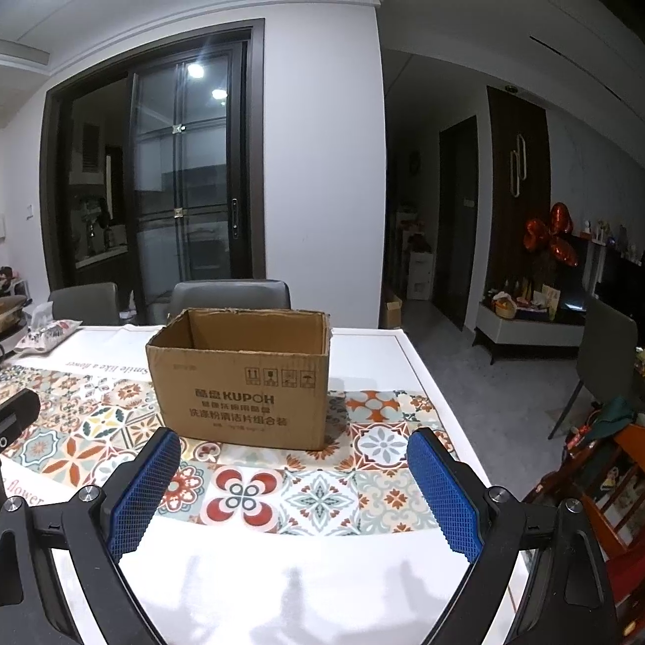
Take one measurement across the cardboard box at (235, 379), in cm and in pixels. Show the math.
Real size ≈ 20.8 cm
Edges: (232, 444), (239, 308)
Size in pixels = √((239 - 232)² + (444 - 308)²) = 136 px
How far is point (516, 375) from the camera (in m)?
1.868
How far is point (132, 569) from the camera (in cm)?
22.0
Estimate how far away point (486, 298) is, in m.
2.157
